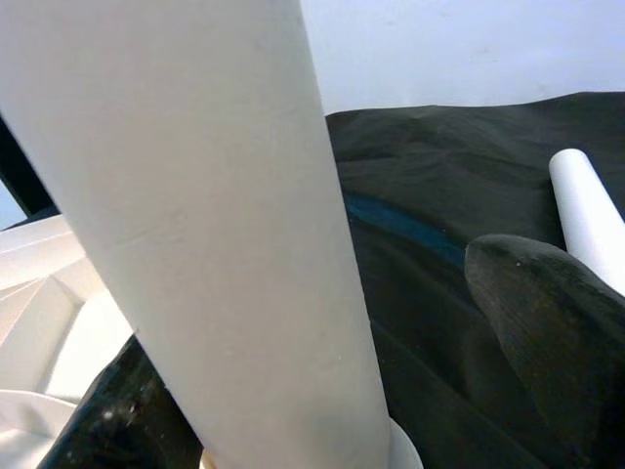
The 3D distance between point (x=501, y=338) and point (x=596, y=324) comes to 0.024 metres.
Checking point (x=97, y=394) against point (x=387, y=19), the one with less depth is point (x=97, y=394).
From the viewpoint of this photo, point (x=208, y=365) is 0.056 metres away.
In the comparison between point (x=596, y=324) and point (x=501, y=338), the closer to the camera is point (x=596, y=324).
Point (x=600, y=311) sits 0.062 metres from the camera.
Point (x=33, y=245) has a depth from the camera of 0.296 metres.
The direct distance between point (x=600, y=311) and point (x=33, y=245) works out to 0.346 metres.
